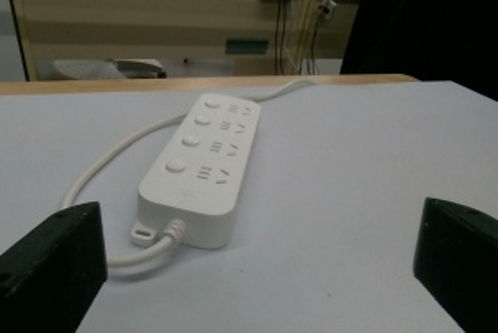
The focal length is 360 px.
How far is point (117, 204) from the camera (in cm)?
27.5
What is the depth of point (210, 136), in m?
0.313
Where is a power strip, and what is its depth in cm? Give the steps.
Pixel: (190, 186)
Edges: (155, 163), (241, 184)
Apparent size = √((241 - 155)² + (184 - 163)²) = 89 px
True size ≈ 6.7 cm
Distance = focal length × true size / apparent size = 360 × 6.7 / 89 = 27.1 cm
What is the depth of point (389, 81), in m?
0.695
